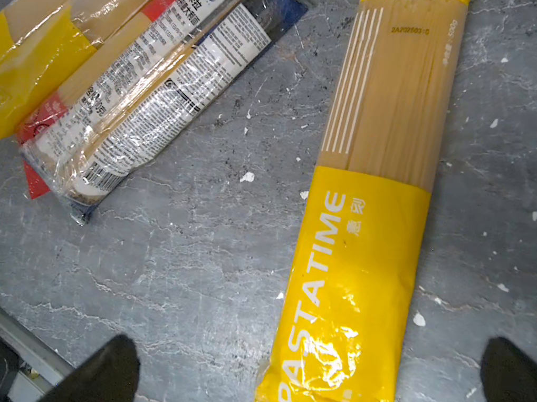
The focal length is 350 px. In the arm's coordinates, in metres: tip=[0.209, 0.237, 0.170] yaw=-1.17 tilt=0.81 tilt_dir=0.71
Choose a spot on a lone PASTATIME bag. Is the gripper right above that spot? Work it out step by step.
Lone PASTATIME bag: pixel (369, 189)
Where the gripper would land: (373, 302)
Error right in the image: about 0.000 m
Error up in the image: about 0.065 m
Image right, in the arm's axes = (cos(yaw), sin(yaw)) = (cos(-1.17), sin(-1.17)) = (0.390, -0.921)
Image up, in the arm's axes = (-sin(yaw), cos(yaw)) = (0.921, 0.390)
Move = error right * image right + error up * image up = 0.000 * (0.390, -0.921) + 0.065 * (0.921, 0.390) = (0.060, 0.025) m
New position = tip + move = (0.209, 0.237) + (0.060, 0.025) = (0.269, 0.262) m
Length of the move = sqrt(0.060^2 + 0.025^2) = 0.065 m
Lined up (within 0.02 m)? 0.065 >= 0.02, so no
